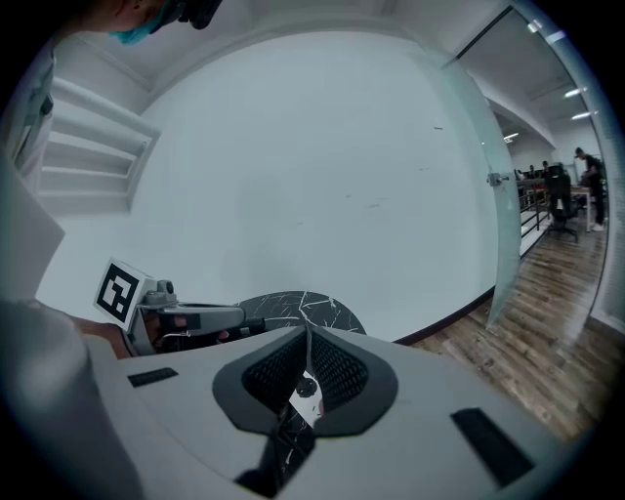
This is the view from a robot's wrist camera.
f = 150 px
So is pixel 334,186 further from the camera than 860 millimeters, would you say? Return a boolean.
false
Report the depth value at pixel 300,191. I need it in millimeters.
665
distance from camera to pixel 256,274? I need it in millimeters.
731
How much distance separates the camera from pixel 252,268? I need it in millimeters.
726
